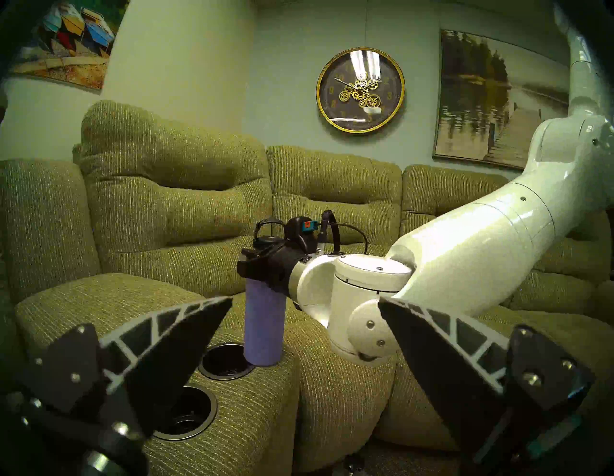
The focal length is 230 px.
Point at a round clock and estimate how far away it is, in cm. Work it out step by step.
Position in the image: (361, 83)
Endpoints: (316, 94), (404, 86)
Apparent size = √((404 − 316)² + (94 − 86)²) = 88 px
Real size ≈ 58.9 cm
Distance from the camera = focal length × real size / apparent size = 230 × 58.9 / 88 = 153.9 cm
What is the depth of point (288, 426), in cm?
39.2
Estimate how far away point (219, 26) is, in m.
1.31
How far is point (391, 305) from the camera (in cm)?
9.9
